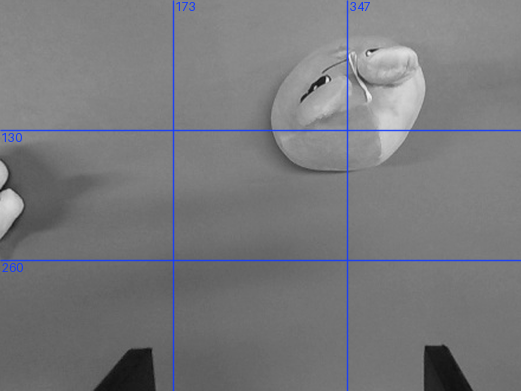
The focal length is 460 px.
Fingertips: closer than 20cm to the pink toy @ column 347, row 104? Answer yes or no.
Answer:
no
